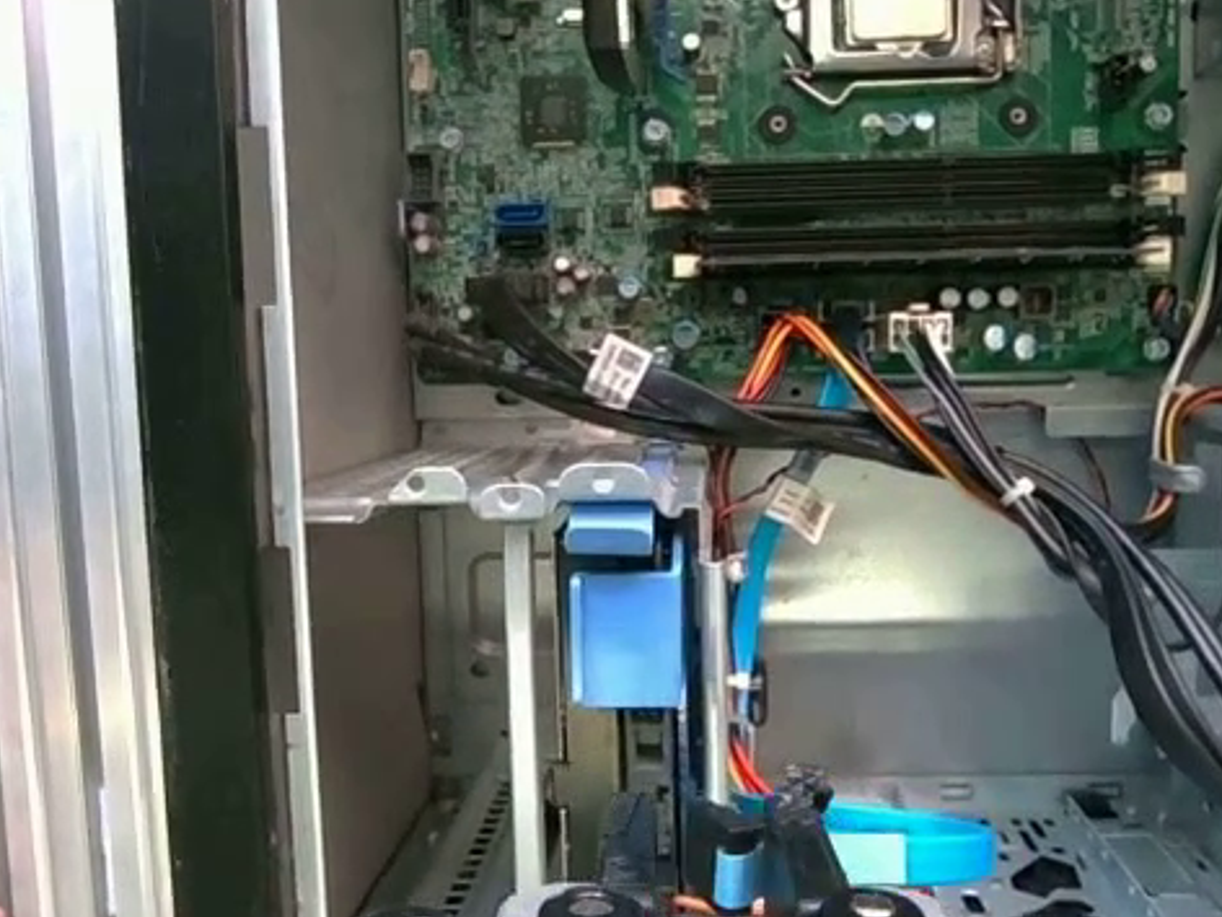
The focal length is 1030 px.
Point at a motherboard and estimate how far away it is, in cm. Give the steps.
Position in the image: (757, 58)
Edge pixels: (405, 91), (1181, 91)
Size in pixels = 1181 − 405 = 776 px
Physical size ≈ 24.3 cm
Depth = focal length × physical size / size in pixels = 1030 × 24.3 / 776 = 32.3 cm
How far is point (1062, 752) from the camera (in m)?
0.352
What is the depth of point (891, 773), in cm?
35.5
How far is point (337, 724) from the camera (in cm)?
26.1
